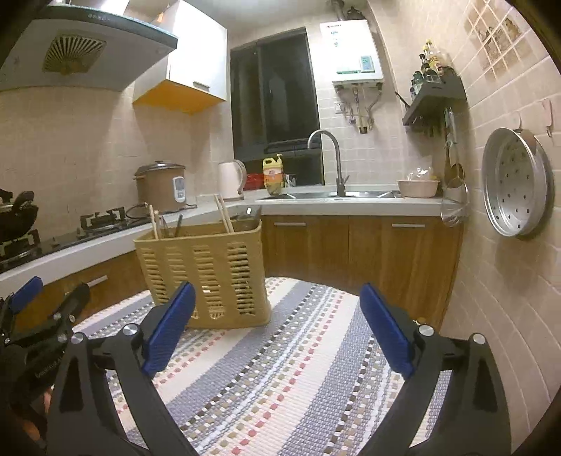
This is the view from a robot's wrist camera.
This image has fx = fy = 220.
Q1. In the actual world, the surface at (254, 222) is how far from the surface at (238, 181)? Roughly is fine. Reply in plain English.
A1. Somewhere around 98 cm.

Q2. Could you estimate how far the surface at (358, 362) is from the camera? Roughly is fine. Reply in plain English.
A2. The camera is 21 cm from the surface at (358, 362).

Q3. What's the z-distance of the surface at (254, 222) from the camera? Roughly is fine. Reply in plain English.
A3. Estimated at 31 cm.

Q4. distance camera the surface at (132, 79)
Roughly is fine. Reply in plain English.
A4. The surface at (132, 79) sits about 74 cm away.

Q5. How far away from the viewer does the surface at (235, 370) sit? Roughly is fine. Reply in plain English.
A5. It's about 21 cm away.

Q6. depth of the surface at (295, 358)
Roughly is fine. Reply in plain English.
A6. I'd estimate 23 cm.

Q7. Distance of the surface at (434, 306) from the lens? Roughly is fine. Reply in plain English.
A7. I'd say 77 cm.

